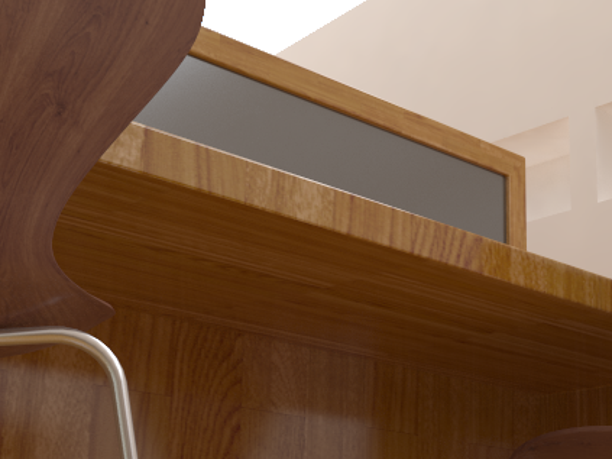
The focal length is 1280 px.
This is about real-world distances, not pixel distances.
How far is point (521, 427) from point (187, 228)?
102 cm

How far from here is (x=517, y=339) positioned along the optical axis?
5.96 feet

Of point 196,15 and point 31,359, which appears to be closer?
point 196,15

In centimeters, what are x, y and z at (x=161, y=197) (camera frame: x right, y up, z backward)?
(-14, 3, -127)

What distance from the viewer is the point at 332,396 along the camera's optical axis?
191cm

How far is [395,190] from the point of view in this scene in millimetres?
2168

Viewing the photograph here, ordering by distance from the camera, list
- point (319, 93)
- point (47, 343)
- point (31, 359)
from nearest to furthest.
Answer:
point (47, 343), point (31, 359), point (319, 93)

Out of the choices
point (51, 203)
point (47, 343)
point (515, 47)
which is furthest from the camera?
point (515, 47)

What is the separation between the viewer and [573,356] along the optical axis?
1920mm

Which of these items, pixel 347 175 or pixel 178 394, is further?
pixel 347 175

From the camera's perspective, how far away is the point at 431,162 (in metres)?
2.24

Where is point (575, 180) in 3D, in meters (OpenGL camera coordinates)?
(0.69, 0.13, -3.28)

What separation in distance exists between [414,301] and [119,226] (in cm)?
43

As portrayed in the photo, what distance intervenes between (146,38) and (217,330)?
0.86m

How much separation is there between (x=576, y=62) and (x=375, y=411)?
5.56 feet

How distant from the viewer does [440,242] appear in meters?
1.46

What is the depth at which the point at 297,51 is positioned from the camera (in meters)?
4.33

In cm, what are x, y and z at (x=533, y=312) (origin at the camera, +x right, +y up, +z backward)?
(30, -11, -166)

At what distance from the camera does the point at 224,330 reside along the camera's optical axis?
181cm

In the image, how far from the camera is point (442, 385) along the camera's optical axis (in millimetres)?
2075

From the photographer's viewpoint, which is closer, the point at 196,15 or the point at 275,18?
the point at 196,15

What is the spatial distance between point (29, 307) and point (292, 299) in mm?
729

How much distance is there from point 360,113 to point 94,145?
122 centimetres
